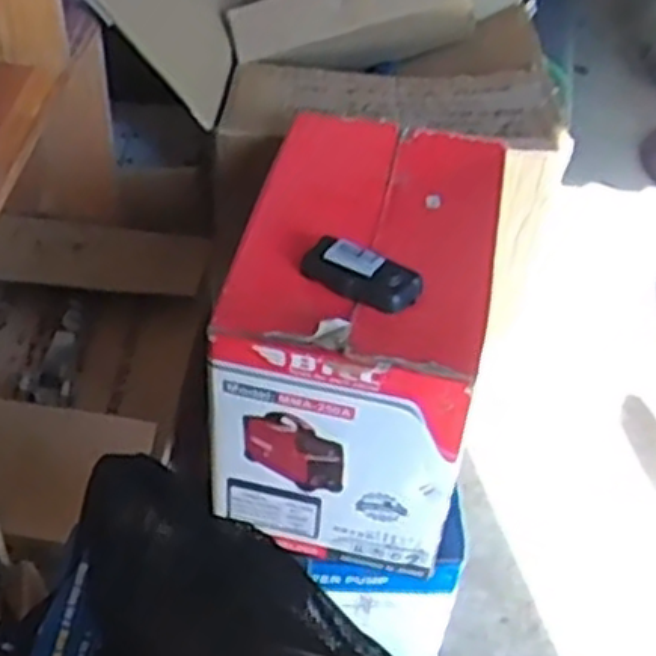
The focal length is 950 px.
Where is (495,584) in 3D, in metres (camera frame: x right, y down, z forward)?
(0.232, 0.355, 1.319)

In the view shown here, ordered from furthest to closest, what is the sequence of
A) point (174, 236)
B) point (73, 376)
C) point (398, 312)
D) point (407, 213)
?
point (174, 236) > point (73, 376) > point (407, 213) > point (398, 312)

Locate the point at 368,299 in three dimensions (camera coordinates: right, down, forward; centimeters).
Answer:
(3.5, -2.5, 82.9)

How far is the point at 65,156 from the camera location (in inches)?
44.33

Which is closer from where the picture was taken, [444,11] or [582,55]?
[444,11]

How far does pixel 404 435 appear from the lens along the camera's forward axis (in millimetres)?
817

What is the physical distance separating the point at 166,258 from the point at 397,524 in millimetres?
464

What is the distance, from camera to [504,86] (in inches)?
47.43

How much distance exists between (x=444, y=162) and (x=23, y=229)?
515 millimetres

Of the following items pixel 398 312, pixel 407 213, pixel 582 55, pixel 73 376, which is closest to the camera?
pixel 398 312

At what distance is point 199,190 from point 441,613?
582 millimetres

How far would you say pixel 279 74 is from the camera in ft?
4.07

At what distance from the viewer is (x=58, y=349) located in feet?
3.63

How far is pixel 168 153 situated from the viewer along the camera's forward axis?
141.7 centimetres

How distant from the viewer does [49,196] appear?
3.836 feet

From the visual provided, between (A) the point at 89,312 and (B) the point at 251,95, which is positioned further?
(B) the point at 251,95

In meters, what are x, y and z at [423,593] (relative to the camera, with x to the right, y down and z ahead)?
(0.099, 0.277, 0.991)

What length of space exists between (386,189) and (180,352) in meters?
0.28

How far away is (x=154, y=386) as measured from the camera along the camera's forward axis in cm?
99.0

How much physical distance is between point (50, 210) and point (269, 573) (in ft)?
2.20

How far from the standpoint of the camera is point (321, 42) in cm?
125.2

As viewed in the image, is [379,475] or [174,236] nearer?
[379,475]

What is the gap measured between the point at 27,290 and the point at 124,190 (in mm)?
172
